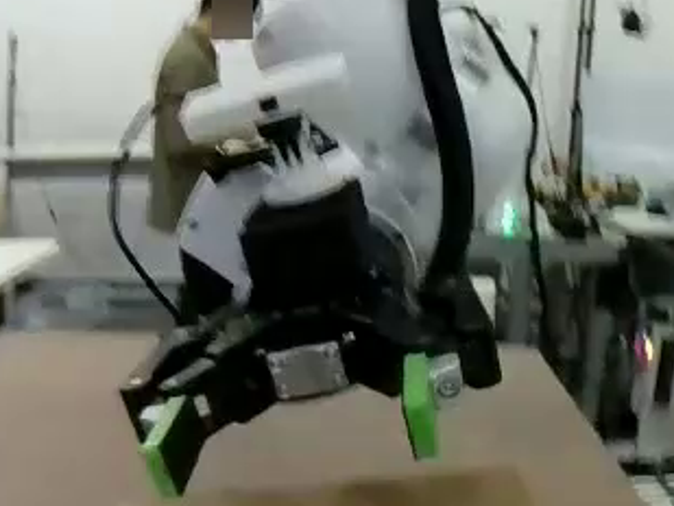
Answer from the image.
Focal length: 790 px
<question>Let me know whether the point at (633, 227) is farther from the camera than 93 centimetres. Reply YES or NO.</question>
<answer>YES</answer>
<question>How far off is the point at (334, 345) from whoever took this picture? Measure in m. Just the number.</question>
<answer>0.322</answer>
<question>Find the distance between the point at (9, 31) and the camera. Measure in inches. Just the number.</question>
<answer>151.4</answer>
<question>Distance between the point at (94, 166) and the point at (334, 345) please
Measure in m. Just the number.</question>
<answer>3.002</answer>
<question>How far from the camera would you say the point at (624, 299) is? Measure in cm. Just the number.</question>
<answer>241.9</answer>
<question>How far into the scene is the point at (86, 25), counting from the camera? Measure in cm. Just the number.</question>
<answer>384.4</answer>
